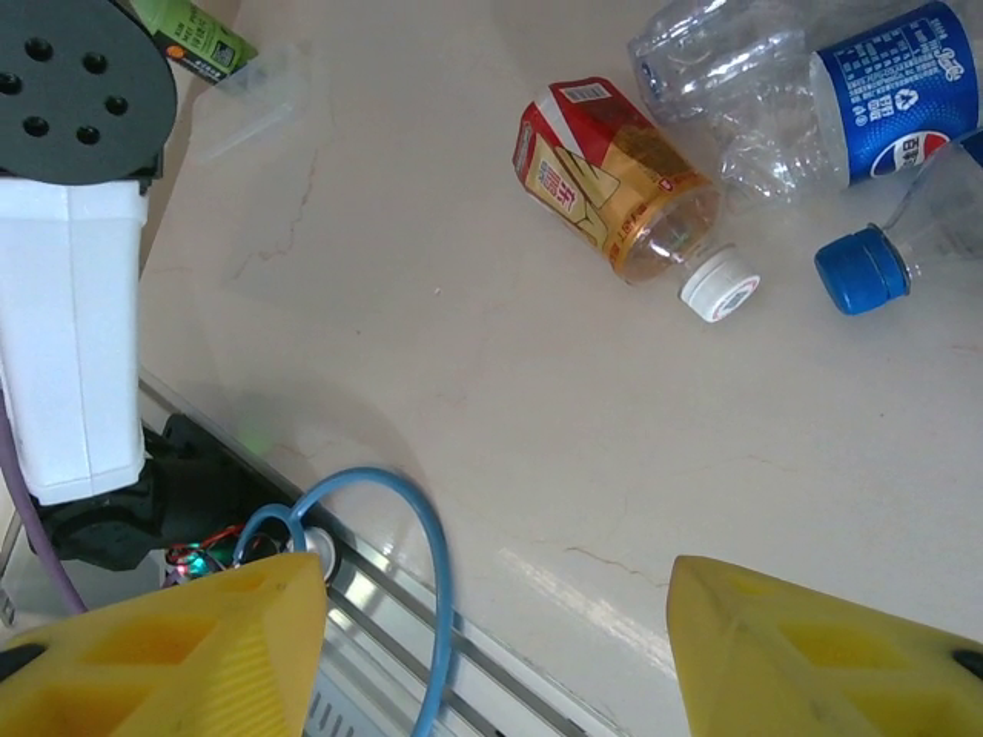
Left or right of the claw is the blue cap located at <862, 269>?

Right

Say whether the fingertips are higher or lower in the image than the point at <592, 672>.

Higher

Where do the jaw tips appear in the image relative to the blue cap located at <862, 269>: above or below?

Below

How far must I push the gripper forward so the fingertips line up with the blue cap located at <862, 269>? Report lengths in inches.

5.9 in

